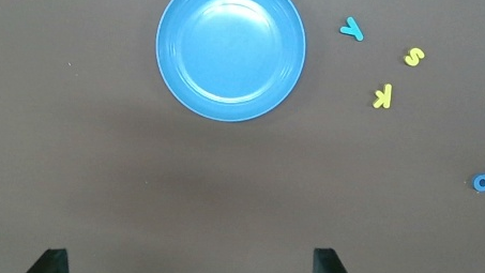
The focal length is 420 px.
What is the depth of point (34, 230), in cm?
63.8
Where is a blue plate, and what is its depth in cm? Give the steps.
Pixel: (230, 40)
Endpoints: (156, 46), (304, 46)
Span in the image = 304 - 156 = 148 px
Real span ≈ 19.6 cm
Depth = focal length × real span / span in the image = 420 × 19.6 / 148 = 55.6 cm
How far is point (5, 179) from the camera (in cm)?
62.6
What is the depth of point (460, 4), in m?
0.544
